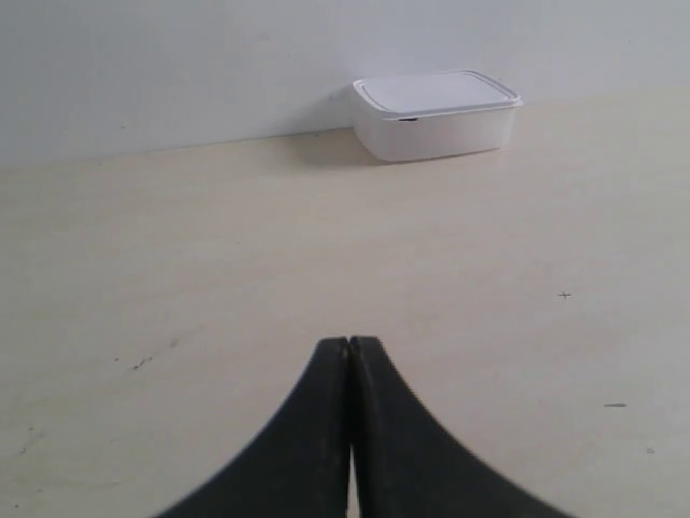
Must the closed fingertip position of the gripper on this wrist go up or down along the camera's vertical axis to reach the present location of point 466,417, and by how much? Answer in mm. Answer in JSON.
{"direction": "down", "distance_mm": 77}

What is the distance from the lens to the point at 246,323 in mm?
390

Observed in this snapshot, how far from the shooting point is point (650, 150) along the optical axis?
0.64 meters

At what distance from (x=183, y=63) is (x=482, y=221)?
1.208 ft

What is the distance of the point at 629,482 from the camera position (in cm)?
28.6

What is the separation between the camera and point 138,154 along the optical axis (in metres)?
0.63

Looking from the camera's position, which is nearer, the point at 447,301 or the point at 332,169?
the point at 447,301

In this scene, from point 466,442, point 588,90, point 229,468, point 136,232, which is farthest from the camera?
point 588,90

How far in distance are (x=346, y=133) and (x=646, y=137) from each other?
375mm

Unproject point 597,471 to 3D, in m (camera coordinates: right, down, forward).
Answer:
(0.139, 0.128, 0.292)

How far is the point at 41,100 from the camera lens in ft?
1.88

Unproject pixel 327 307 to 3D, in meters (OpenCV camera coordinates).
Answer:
(-0.012, 0.055, 0.404)

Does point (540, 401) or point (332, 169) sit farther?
point (332, 169)

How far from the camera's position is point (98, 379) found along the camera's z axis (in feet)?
1.14

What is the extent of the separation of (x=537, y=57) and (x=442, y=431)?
0.75 m

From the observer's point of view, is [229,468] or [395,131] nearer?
[229,468]

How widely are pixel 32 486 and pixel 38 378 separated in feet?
0.27

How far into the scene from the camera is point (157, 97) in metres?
0.61

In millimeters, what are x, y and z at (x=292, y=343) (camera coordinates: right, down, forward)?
(-35, 76, 372)

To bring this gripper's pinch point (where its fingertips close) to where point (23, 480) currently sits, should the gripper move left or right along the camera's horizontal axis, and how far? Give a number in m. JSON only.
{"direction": "left", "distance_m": 0.174}

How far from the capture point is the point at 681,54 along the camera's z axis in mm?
813

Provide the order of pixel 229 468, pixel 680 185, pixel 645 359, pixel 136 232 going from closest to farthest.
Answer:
1. pixel 229 468
2. pixel 645 359
3. pixel 136 232
4. pixel 680 185

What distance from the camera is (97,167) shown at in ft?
1.98

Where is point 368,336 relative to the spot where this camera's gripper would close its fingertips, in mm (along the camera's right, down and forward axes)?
(17, 42, 267)

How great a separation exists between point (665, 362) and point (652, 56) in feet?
2.01

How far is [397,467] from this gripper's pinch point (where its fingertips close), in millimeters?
51

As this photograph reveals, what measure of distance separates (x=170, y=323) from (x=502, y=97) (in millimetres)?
446
